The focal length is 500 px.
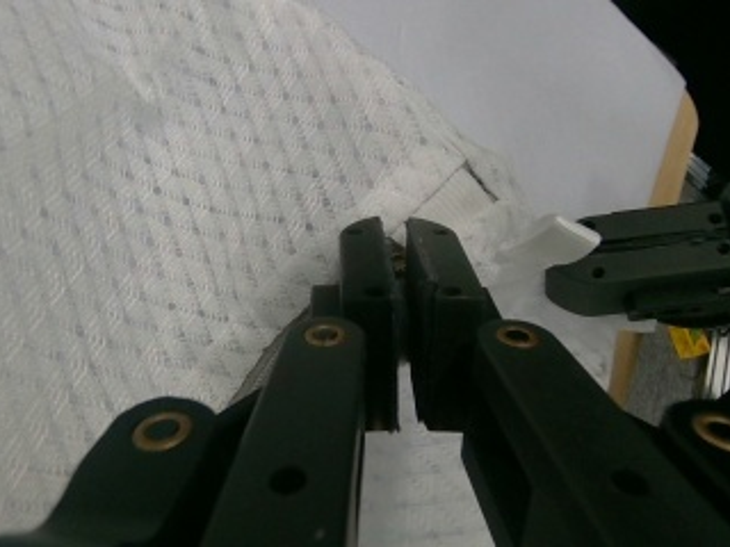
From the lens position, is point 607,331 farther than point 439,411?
Yes

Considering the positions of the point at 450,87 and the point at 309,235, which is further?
the point at 450,87

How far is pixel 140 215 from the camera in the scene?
4.78 inches

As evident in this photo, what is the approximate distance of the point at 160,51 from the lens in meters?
0.134

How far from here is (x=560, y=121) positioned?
0.211 metres

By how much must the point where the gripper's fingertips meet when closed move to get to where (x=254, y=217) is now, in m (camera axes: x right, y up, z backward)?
(-0.033, 0.010, -0.024)

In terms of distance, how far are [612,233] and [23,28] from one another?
161 millimetres

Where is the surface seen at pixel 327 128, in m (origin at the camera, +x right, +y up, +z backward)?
(-0.011, 0.042, -0.145)

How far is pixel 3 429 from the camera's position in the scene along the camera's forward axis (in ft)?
0.319

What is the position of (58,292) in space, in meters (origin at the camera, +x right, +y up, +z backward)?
(-0.068, -0.004, -0.109)

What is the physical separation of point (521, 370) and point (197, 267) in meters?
0.086

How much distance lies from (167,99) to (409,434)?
0.112 metres

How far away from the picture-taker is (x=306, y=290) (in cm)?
12.0

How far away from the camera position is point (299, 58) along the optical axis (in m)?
0.148

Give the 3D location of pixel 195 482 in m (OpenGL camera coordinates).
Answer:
(-0.019, -0.023, -0.055)

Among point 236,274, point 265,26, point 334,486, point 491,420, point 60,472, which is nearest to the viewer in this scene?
point 334,486

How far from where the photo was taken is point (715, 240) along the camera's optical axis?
0.119 meters

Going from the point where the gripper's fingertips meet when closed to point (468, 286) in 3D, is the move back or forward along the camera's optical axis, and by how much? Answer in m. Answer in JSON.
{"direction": "back", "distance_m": 0.025}

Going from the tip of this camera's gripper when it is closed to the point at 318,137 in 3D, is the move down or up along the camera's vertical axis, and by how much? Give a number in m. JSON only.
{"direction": "up", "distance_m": 0.035}

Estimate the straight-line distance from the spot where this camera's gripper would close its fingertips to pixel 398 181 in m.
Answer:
0.039

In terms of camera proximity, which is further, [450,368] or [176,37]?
[176,37]

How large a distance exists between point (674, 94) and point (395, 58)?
0.179 meters

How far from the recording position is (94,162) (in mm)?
120

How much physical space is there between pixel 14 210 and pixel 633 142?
0.799ft

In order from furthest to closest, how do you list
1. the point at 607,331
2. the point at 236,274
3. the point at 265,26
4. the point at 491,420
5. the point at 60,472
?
1. the point at 607,331
2. the point at 265,26
3. the point at 236,274
4. the point at 60,472
5. the point at 491,420

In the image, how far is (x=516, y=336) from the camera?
0.077 meters

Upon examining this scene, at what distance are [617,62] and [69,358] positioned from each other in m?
0.267
